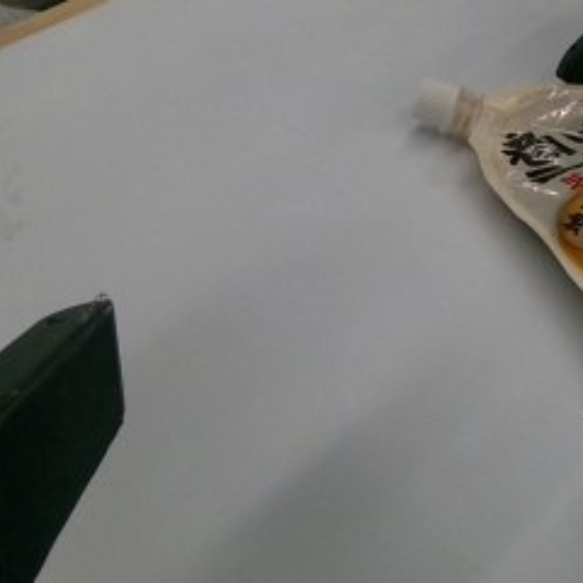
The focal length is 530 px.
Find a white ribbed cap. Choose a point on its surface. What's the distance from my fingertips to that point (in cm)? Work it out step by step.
Where the fingertips would meet: at (341, 326), depth: about 11.4 cm
White ribbed cap: at (438, 93), depth: about 21.8 cm
Forward = object depth - fingertip depth = 21.8 - 11.4 = 10.4 cm
Right of the fingertips: about 4.9 cm
Down from the fingertips: about -9.0 cm
Distance = sqrt(forward^2 + right^2 + down^2) = sqrt(10.4^2 + 4.9^2 + (-9.0)^2) = 14.6 cm
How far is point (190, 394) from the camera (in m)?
0.169
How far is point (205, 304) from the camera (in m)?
0.191
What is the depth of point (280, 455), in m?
0.153
